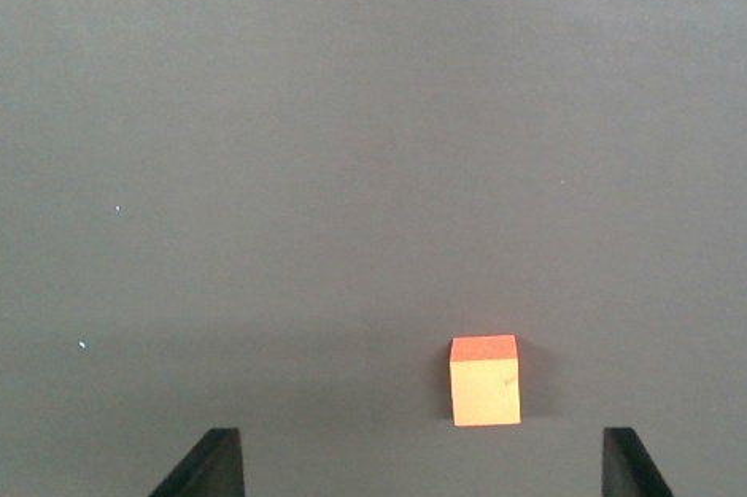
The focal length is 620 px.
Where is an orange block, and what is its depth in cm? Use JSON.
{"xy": [483, 361], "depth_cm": 55.5}
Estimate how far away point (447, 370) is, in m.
0.616
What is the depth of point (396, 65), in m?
0.565
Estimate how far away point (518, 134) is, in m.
0.570
